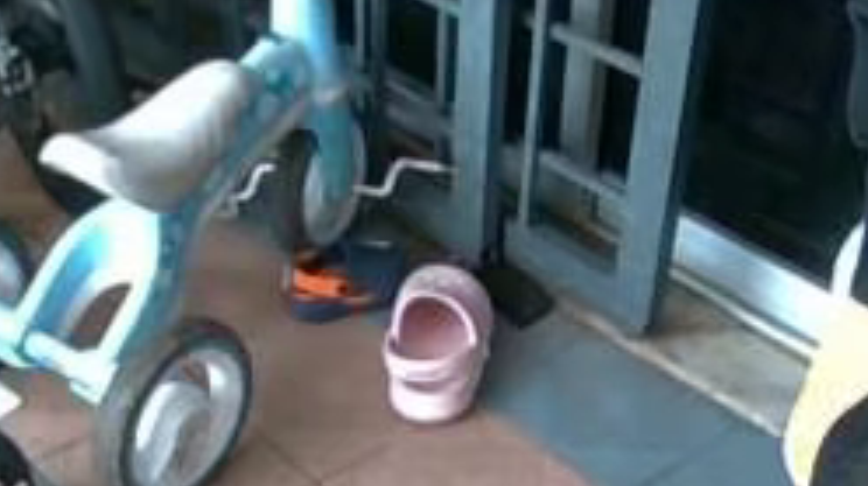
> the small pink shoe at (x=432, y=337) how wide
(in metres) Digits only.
0.1
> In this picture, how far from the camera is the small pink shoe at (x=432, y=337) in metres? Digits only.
1.4
